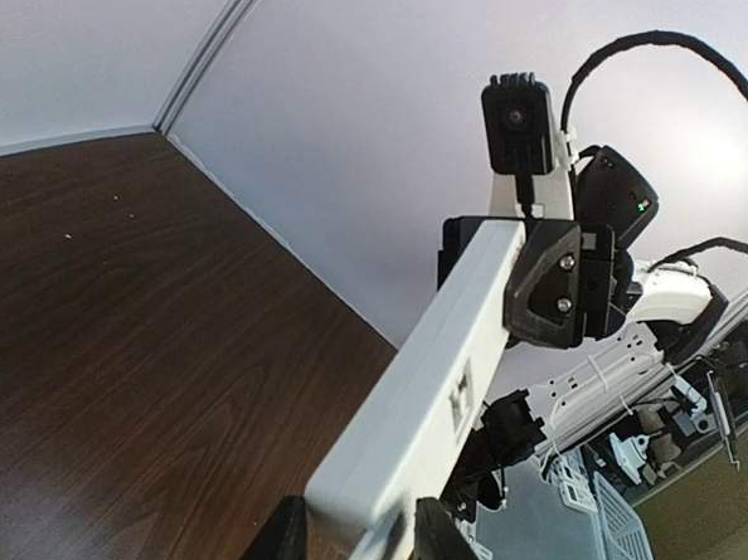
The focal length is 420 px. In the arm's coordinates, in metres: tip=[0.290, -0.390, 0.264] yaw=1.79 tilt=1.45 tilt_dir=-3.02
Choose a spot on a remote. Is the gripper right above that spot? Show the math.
Remote: pixel (445, 385)
Spot straight below the gripper: (360, 515)
Offset right in the image ≈ 0.005 m
Offset up in the image ≈ 0.027 m
Image right, in the arm's axes = (cos(yaw), sin(yaw)) = (cos(1.79), sin(1.79)) = (-0.217, 0.976)
Image up, in the arm's axes = (-sin(yaw), cos(yaw)) = (-0.976, -0.217)
Move = offset right · image right + offset up · image up = 0.005 · (-0.217, 0.976) + 0.027 · (-0.976, -0.217) = (-0.027, -0.001) m
Target = tip + move = (0.290, -0.390) + (-0.027, -0.001) = (0.263, -0.391) m
Length of the move = √((-0.027)² + (-0.001)²) = 0.027 m
Lined up (within 0.02 m)? 0.027 ≥ 0.02, so no
